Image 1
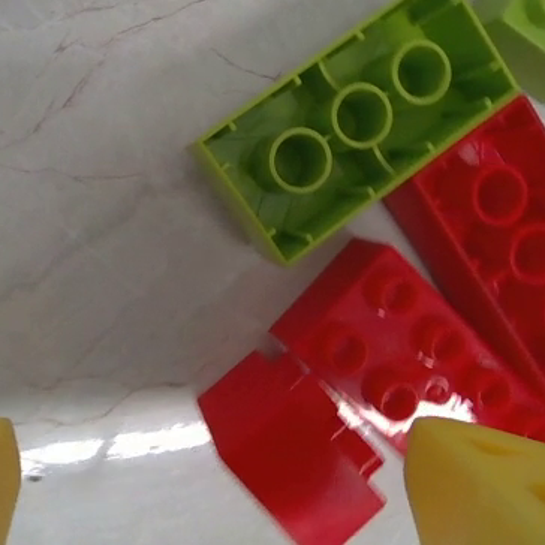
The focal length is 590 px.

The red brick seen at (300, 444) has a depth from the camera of 113 millimetres.
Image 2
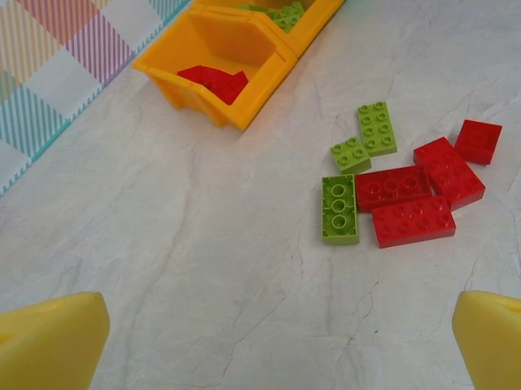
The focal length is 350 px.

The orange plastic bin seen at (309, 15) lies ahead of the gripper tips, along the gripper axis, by 427 millimetres.
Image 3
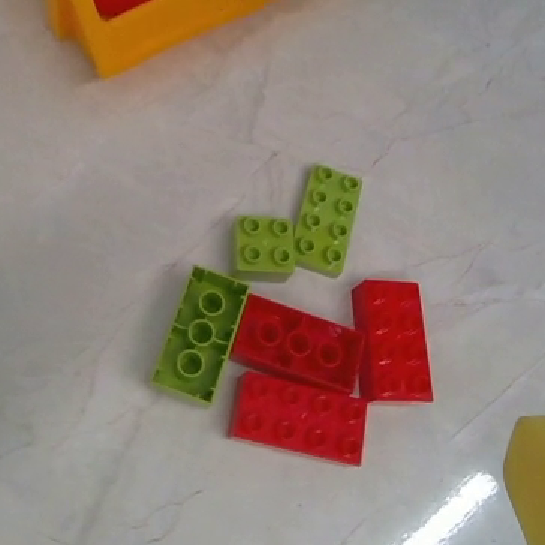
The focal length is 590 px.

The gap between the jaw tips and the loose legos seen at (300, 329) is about 210 millimetres.
